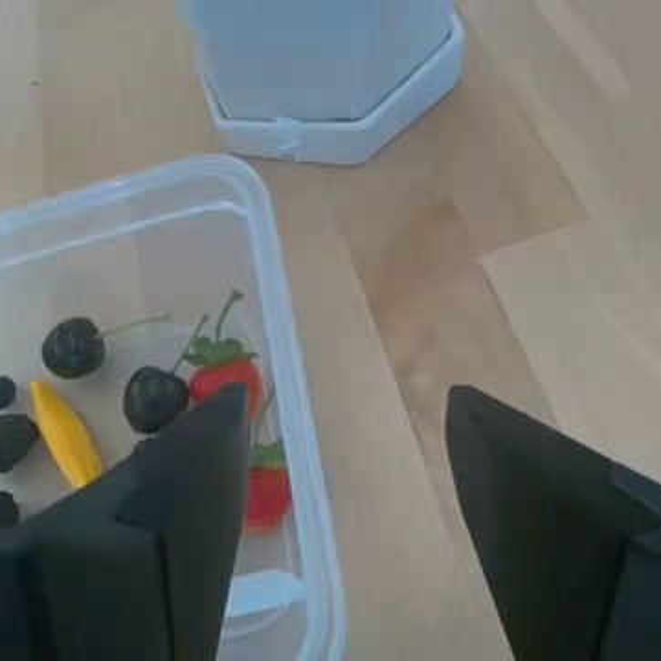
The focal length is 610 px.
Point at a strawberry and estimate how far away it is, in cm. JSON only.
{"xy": [268, 487], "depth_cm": 19.7}
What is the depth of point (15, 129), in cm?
34.2
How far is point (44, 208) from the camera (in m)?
0.205
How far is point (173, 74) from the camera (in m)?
0.331
